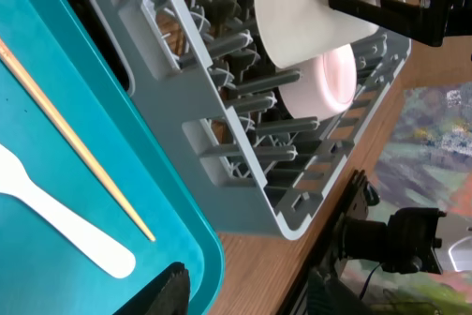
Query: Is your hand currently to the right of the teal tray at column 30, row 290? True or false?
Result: true
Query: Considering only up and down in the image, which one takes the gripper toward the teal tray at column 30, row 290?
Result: down
